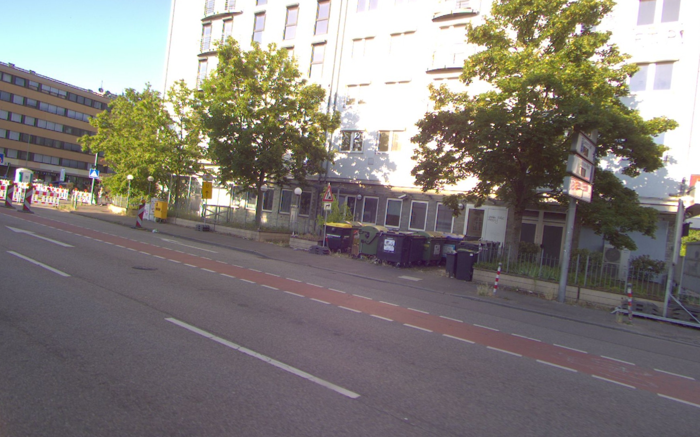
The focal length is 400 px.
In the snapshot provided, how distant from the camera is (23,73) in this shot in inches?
2600

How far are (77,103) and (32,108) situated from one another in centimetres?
653

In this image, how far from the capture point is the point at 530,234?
18866 mm

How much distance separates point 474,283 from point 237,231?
12.7 metres

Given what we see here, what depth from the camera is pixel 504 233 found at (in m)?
19.5

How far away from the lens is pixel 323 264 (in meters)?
14.8

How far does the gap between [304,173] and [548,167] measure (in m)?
15.7

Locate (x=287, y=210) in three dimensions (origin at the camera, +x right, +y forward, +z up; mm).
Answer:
(-4204, 26920, 508)

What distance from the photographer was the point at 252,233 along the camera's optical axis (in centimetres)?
2025

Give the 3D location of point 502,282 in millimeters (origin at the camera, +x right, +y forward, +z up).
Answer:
(5112, 13133, -2057)

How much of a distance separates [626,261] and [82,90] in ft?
283

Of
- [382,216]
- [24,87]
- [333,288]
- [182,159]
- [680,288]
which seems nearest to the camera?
[333,288]

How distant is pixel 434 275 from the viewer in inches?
571

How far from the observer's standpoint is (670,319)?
34.3 feet

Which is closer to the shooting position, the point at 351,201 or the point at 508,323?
the point at 508,323

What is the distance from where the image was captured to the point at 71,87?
72286 mm

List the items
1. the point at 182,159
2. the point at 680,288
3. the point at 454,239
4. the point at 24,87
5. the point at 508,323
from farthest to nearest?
the point at 24,87 > the point at 182,159 > the point at 454,239 > the point at 680,288 > the point at 508,323

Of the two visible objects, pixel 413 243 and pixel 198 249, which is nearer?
pixel 198 249

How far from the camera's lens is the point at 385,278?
12.9 metres

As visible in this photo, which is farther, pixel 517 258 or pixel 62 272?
pixel 517 258

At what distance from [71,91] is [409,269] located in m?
79.9

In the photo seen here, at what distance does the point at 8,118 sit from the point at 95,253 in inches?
2940

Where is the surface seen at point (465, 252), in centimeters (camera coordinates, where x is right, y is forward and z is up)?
(410, 1398, -117)
